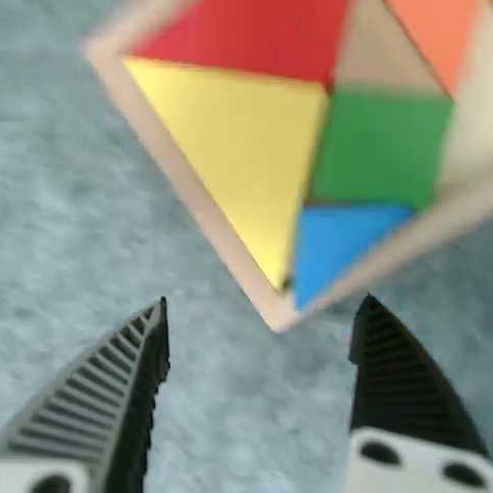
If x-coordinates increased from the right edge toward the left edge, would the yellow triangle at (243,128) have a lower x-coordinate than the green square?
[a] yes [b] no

b

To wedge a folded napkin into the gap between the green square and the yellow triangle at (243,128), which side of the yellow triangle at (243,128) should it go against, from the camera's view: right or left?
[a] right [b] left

a

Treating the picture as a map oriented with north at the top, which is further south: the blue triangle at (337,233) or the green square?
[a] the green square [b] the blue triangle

b

